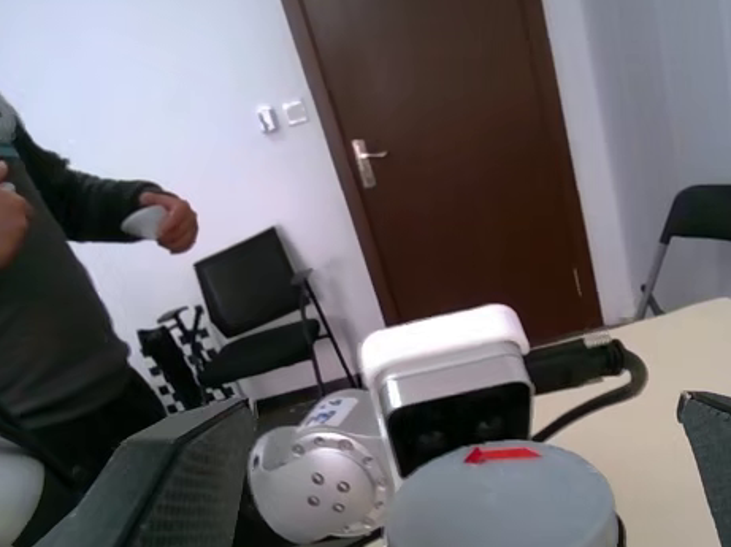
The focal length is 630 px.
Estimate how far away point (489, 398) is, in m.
0.174
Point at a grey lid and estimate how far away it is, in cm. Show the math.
Pixel: (492, 538)
Opposite edges: (389, 543), (614, 515)
Size in pixels = √((614 − 389)² + (543 − 515)²) = 227 px
Physical size ≈ 4.7 cm
Distance from the camera = focal length × physical size / size in pixels = 630 × 4.7 / 227 = 13.0 cm
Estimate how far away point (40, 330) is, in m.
0.856
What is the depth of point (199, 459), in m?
0.078
